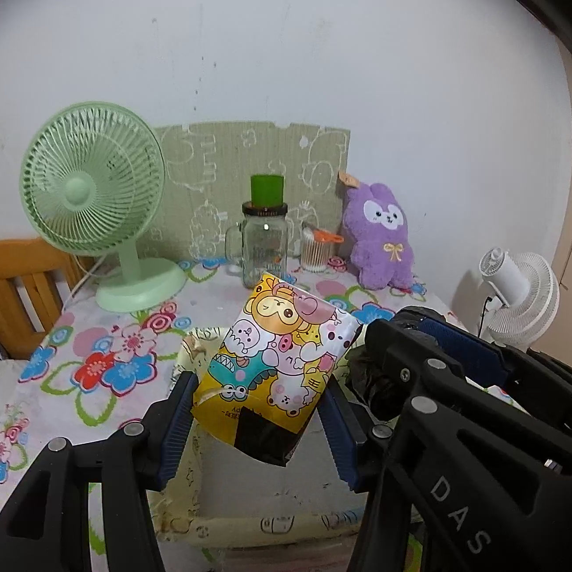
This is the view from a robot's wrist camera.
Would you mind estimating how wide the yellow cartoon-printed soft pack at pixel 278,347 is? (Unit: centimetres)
4.6 centimeters

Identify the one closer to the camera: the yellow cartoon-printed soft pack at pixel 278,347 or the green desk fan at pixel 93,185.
the yellow cartoon-printed soft pack

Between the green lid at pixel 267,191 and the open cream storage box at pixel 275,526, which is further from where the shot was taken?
the green lid

